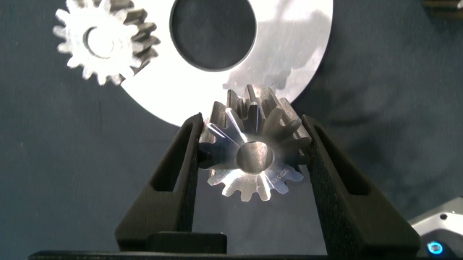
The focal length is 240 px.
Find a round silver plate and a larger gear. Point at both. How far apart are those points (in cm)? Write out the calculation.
Round silver plate: pixel (290, 43), depth ≈ 14.6 cm
Larger gear: pixel (252, 156), depth ≈ 10.3 cm
Offset across the image ≈ 7.1 cm
Depth offset = 14.6 − 10.3 = 4.3 cm
Total distance = √(offset across the image² + depth offset²) = √(7.1² + 4.3²) = 8.3 cm
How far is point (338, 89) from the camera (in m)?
0.17
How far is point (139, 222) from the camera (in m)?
0.07
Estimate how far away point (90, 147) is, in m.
0.19
